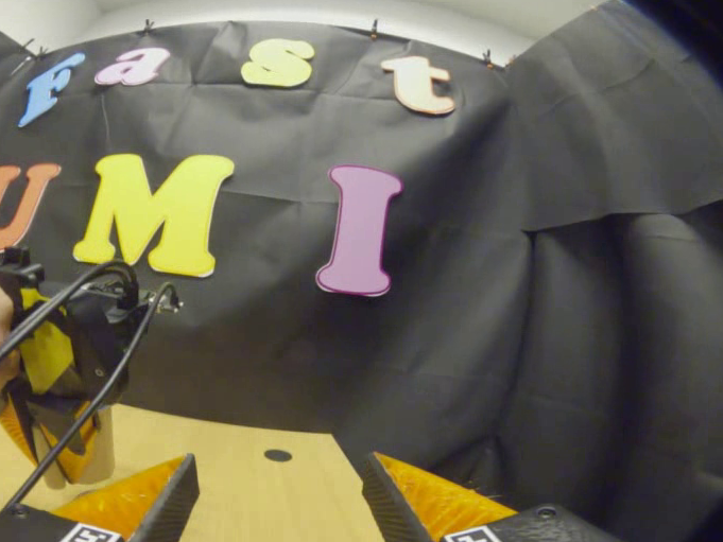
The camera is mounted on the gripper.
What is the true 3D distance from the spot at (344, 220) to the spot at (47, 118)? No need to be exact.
1022 mm or so.
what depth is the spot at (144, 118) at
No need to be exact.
It's roughly 685 mm from the lens.
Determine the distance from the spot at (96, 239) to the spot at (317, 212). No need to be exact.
That's roughly 510 mm.
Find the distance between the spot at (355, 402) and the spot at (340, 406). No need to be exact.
The distance is about 33 mm.
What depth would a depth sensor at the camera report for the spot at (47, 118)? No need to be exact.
The depth is 620 mm.
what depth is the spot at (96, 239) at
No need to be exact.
About 597 mm from the camera.
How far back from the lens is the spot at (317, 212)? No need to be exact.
About 688 mm from the camera.
